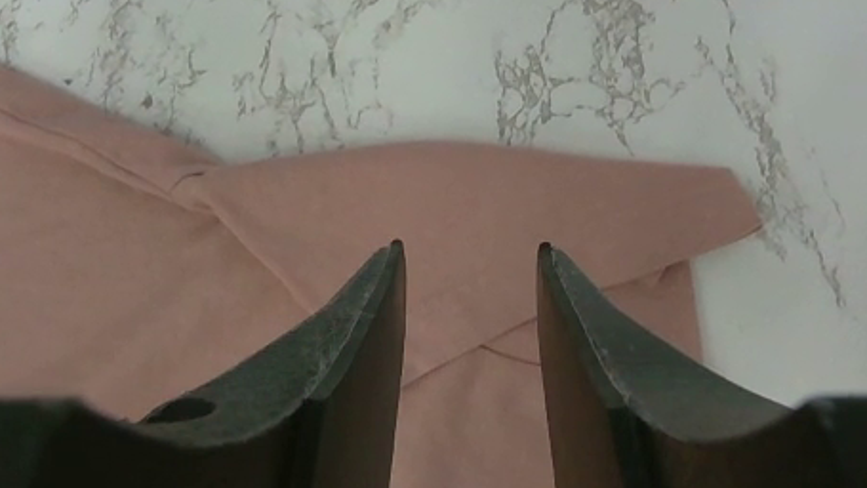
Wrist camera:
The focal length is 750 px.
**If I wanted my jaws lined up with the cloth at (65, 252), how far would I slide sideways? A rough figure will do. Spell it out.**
seventeen centimetres to the left

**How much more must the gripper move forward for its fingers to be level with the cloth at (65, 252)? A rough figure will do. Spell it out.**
nine centimetres

